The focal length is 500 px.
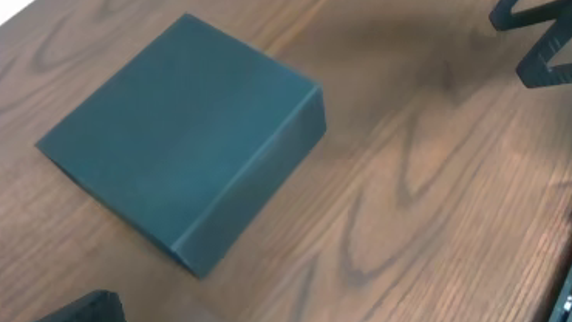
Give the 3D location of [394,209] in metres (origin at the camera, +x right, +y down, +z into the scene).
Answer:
(0.110, 0.049, 0.497)

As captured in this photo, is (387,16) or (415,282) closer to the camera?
(415,282)

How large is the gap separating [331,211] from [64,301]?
0.863ft

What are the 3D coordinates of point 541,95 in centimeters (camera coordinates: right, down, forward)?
(29.2, -7.5, 53.9)

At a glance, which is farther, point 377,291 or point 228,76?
point 228,76

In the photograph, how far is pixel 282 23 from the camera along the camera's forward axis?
0.642m

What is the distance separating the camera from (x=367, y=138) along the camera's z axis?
0.541 meters

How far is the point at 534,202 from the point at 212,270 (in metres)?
0.323

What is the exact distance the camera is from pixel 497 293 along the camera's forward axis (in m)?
0.443

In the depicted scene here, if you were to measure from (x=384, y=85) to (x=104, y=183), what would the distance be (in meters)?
0.312

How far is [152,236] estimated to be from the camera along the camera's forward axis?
1.417 ft

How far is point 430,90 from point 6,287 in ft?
1.559

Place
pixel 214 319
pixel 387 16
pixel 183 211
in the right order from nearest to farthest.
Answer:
pixel 183 211 < pixel 214 319 < pixel 387 16

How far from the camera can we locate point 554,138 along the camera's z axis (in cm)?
51.0

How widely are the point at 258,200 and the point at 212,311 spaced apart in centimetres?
11.0

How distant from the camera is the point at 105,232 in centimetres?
53.0

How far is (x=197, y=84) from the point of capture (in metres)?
0.500

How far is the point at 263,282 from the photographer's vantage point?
1.577ft

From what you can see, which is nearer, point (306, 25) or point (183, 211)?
point (183, 211)

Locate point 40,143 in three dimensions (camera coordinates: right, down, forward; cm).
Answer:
(-22.2, -1.7, 49.1)

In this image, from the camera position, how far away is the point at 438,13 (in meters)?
0.619

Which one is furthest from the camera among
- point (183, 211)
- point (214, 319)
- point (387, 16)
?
point (387, 16)

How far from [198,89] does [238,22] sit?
192mm
